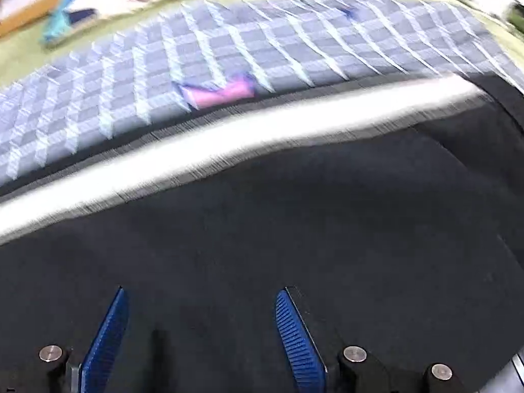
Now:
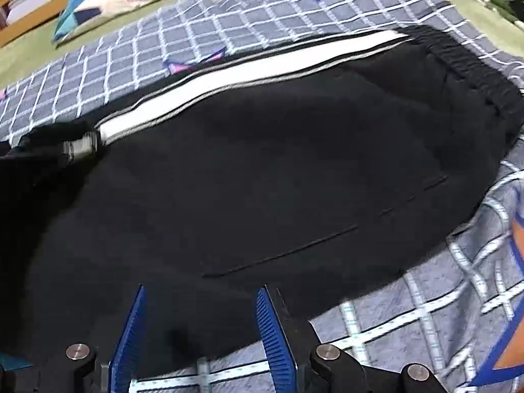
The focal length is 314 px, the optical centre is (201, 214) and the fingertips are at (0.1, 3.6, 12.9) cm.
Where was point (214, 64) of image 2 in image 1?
[248, 100]
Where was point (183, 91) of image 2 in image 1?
[213, 133]
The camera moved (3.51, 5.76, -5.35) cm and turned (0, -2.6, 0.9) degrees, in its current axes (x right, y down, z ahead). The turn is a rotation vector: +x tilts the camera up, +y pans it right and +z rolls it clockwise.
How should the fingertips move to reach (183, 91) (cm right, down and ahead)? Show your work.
In image 1: (213, 133)
Lens distortion: too large to triangulate
Depth by eye ≈ 28.5 cm
Right of the camera ≈ -1.7 cm
Down from the camera ≈ -11.8 cm
Offset = (right, down, depth) - fingertips = (-1.7, -11.8, 28.5) - (0.1, 3.6, 12.9) = (-1.8, -15.4, 15.6) cm
Between the fingers? no
